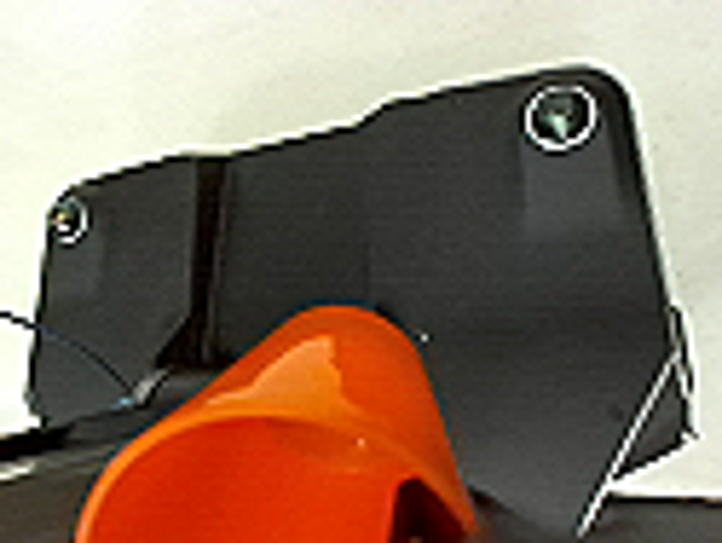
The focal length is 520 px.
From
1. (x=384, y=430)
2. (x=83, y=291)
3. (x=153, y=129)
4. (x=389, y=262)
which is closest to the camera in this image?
(x=384, y=430)

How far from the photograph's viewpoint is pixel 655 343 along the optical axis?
367 mm

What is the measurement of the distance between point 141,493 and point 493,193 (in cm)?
37.1

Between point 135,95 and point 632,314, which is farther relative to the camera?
point 135,95

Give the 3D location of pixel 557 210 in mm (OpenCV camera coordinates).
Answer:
(155, -48, 413)

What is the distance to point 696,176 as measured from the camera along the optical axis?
625 mm

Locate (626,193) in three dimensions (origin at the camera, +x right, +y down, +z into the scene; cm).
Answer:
(20.1, -5.9, 39.6)

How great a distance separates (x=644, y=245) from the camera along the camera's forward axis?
0.39m

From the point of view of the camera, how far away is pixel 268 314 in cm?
53.0

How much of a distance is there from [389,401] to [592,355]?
0.989 feet

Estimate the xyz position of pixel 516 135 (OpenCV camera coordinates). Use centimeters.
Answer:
(13.0, -11.4, 43.6)

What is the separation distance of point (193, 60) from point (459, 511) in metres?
0.99

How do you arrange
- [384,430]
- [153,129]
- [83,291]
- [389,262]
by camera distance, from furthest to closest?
1. [153,129]
2. [83,291]
3. [389,262]
4. [384,430]

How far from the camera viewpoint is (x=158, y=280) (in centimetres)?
55.5

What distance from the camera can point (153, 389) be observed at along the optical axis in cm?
43.9

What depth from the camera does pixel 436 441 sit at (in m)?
0.12

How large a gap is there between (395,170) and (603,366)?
0.772ft

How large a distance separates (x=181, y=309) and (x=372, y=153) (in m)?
0.25

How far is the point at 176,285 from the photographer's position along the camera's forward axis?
0.54m

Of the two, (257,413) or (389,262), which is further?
(389,262)

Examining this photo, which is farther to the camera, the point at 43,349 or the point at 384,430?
the point at 43,349

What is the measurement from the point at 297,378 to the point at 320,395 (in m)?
0.01

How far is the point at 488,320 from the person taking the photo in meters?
0.41
